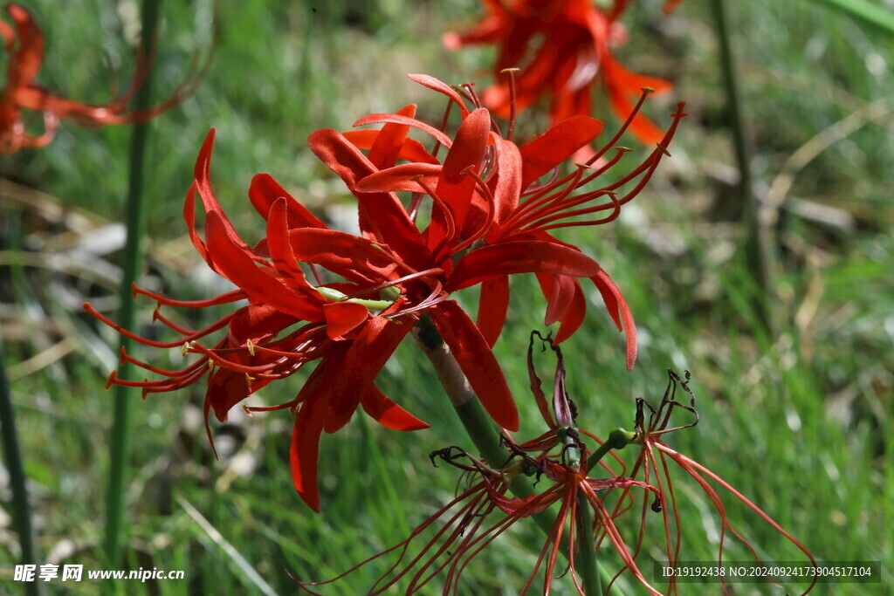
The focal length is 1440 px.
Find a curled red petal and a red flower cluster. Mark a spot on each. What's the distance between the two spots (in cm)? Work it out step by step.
Curled red petal: pixel (520, 262), depth ≈ 41.8 cm
Red flower cluster: pixel (395, 267), depth ≈ 43.6 cm
Gap in the image plane ≈ 3.7 cm
Depth gap = 43.6 - 41.8 = 1.8 cm
Straight-line distance = √(gap in the image plane² + depth gap²) = √(3.7² + 1.8²) = 4.1 cm
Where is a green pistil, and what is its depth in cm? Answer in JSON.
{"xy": [361, 301], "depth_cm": 42.0}
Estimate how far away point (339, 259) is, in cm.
42.7
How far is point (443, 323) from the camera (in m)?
0.431
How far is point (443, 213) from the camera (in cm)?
43.3
